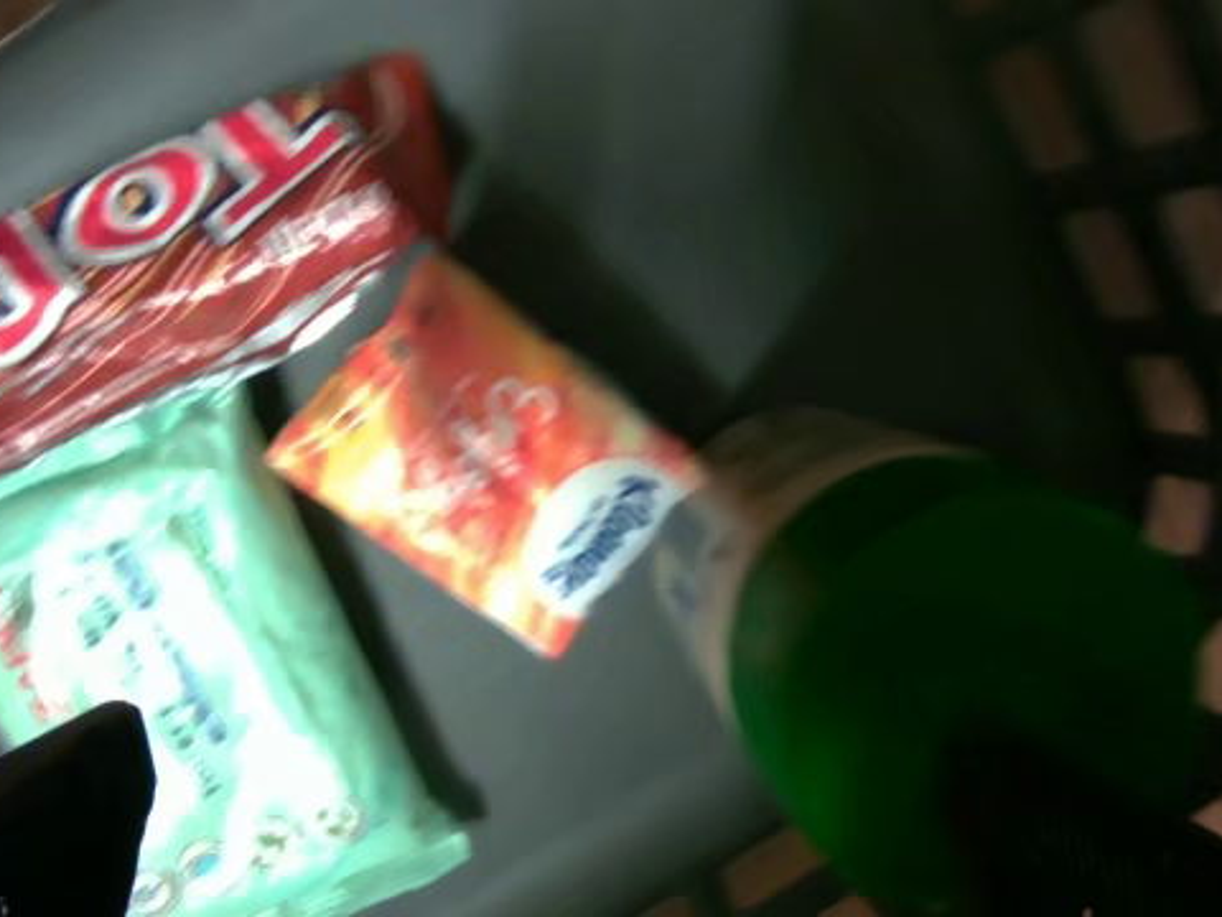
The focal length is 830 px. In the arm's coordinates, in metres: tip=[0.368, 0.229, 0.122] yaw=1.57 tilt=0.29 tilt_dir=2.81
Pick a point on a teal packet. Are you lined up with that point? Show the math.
Teal packet: at (110, 576)
Where the gripper would land: (497, 561)
Gap right in the image: about -0.080 m
Gap up in the image: about -0.005 m
Image right, in the arm's axes = (cos(yaw), sin(yaw)) = (cos(1.57), sin(1.57)) = (0.001, 1.000)
Image up, in the arm's axes = (-sin(yaw), cos(yaw)) = (-1.000, 0.001)
Move = gap right * image right + gap up * image up = -0.080 * (0.001, 1.000) + (-0.005) * (-1.000, 0.001) = (0.005, -0.080) m
New position = tip + move = (0.368, 0.229) + (0.005, -0.080) = (0.373, 0.149) m
Length of the move = sqrt(0.005^2 + (-0.080)^2) = 0.080 m
Lined up (within 0.02 m)? 0.080 >= 0.02, so no
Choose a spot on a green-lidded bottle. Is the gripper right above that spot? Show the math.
Green-lidded bottle: at (915, 602)
Where the gripper would land: (497, 561)
Gap right in the image: about 0.056 m
Gap up in the image: about 0.010 m, after correcting for the viewing angle (in raw pixels, the point is below the landing spot)
Image right, in the arm's axes = (cos(yaw), sin(yaw)) = (cos(1.57), sin(1.57)) = (0.001, 1.000)
Image up, in the arm's axes = (-sin(yaw), cos(yaw)) = (-1.000, 0.001)
Move = gap right * image right + gap up * image up = 0.056 * (0.001, 1.000) + 0.010 * (-1.000, 0.001) = (-0.010, 0.056) m
New position = tip + move = (0.368, 0.229) + (-0.010, 0.056) = (0.358, 0.285) m
Length of the move = sqrt((-0.010)^2 + 0.056^2) = 0.057 m
Lined up (within 0.02 m)? 0.057 >= 0.02, so no
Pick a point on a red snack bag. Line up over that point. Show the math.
Red snack bag: at (161, 278)
Where the gripper would land: (497, 561)
Gap right in the image: about -0.062 m
Gap up in the image: about 0.055 m
Image right, in the arm's axes = (cos(yaw), sin(yaw)) = (cos(1.57), sin(1.57)) = (0.001, 1.000)
Image up, in the arm's axes = (-sin(yaw), cos(yaw)) = (-1.000, 0.001)
Move = gap right * image right + gap up * image up = -0.062 * (0.001, 1.000) + 0.055 * (-1.000, 0.001) = (-0.055, -0.062) m
New position = tip + move = (0.368, 0.229) + (-0.055, -0.062) = (0.313, 0.167) m
Length of the move = sqrt((-0.055)^2 + (-0.062)^2) = 0.083 m
Lined up before moving (within 0.02 m)? 0.083 >= 0.02, so no
